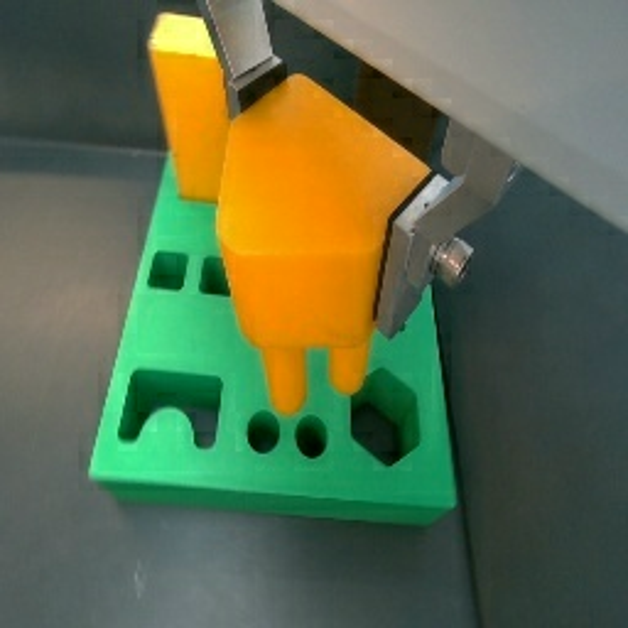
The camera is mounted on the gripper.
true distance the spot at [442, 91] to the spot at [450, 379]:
29 cm.
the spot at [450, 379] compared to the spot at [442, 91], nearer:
The spot at [442, 91].
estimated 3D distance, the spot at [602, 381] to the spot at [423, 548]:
15 cm.
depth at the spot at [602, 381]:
25 cm.
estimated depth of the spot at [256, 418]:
26 cm.
